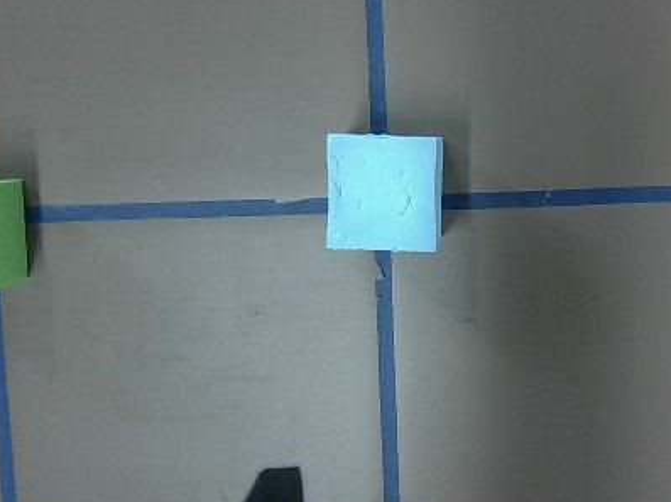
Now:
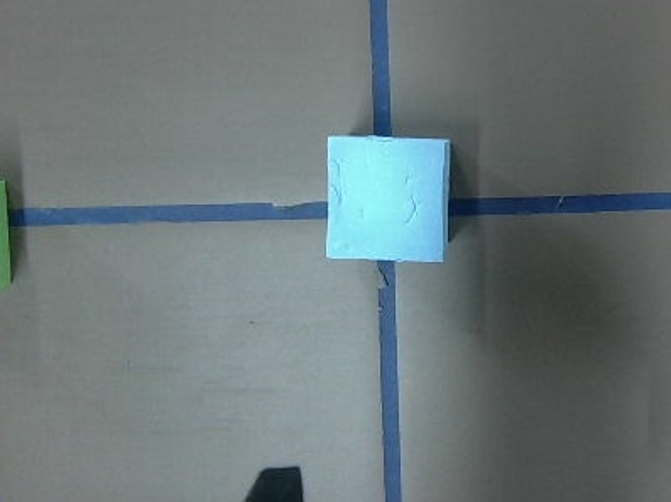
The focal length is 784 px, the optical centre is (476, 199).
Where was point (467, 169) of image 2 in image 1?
[459, 165]
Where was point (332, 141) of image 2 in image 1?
[331, 138]
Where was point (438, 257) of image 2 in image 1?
[432, 248]
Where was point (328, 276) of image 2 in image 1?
[328, 268]
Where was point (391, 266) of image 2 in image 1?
[387, 256]
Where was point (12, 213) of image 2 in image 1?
[29, 210]
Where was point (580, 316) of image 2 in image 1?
[568, 305]
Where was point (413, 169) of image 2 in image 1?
[407, 165]
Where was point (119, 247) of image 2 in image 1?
[129, 242]
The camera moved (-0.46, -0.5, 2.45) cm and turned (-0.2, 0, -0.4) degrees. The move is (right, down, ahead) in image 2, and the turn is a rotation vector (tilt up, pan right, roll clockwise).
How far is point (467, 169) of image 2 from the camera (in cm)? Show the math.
Match in image 1: (459, 165)
Lens distortion: small
Corrected for the turn = (459, 165) rotated by (0.2, 0, 0.4) degrees = (459, 162)
Parallax in x = 459 − 467 = -8 px, too small to triangulate
Depth ≈ 44.7 cm
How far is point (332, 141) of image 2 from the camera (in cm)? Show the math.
Match in image 1: (331, 138)
Lens distortion: small
Corrected for the turn = (331, 138) rotated by (0.2, 0, 0.4) degrees = (331, 134)
Parallax in y = 134 − 141 = -7 px, too small to triangulate
Depth ≈ 38.7 cm
